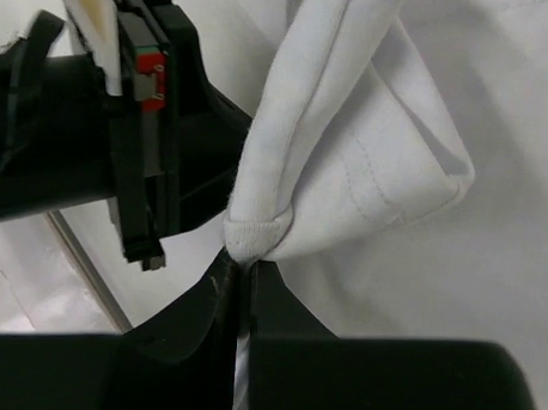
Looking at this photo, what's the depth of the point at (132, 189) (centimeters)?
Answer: About 16.7 cm from the camera.
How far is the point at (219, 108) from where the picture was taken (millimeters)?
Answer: That's 184 mm.
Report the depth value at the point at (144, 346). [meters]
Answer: The point at (144, 346) sits about 0.070 m away.
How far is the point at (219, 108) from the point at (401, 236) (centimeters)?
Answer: 10.9 cm or so.
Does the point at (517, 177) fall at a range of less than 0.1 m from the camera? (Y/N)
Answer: N
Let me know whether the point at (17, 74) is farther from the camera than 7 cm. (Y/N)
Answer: Y
